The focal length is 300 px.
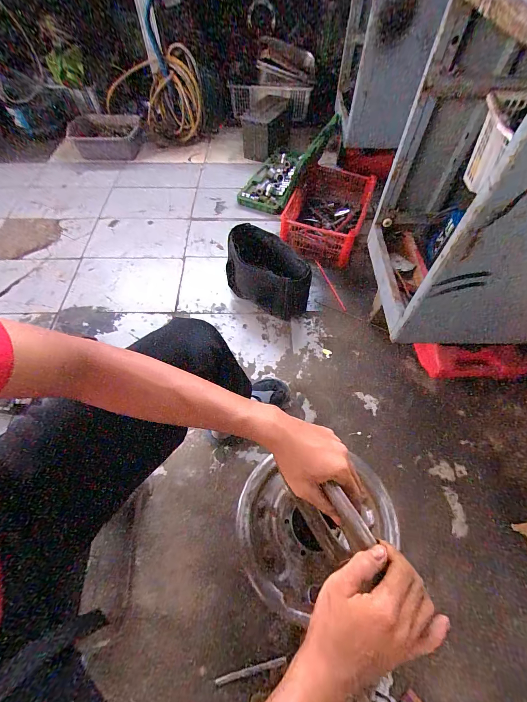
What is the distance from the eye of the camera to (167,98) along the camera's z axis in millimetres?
1459

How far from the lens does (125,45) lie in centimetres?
134.1

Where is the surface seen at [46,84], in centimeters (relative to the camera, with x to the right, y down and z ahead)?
(-99.7, -122.5, 138.3)

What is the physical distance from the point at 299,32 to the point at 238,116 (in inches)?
20.04

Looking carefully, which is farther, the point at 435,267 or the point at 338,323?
the point at 338,323

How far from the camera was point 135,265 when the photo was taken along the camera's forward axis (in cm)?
113.4

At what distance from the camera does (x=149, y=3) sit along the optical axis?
1.180m

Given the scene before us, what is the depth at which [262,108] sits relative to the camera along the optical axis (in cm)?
149.7

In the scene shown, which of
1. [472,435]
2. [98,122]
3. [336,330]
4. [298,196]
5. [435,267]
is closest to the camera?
[435,267]

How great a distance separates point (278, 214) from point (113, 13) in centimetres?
107.8

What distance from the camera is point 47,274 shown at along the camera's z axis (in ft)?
3.574

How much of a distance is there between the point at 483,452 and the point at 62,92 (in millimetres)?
2214

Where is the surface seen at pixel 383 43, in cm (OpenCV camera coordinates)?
(36.6, -94.1, 92.1)

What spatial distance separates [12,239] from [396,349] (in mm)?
1472

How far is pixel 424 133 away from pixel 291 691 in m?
1.011

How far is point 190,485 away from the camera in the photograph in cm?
77.0

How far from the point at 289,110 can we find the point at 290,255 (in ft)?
3.670

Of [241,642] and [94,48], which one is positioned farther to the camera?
[94,48]

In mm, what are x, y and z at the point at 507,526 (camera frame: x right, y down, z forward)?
(583, 421, 720)

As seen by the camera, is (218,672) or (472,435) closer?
(218,672)

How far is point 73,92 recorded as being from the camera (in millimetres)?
1440

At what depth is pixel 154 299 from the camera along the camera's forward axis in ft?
3.455

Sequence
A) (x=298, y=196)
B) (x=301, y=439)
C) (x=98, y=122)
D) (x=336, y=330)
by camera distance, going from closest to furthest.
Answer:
(x=301, y=439), (x=336, y=330), (x=298, y=196), (x=98, y=122)
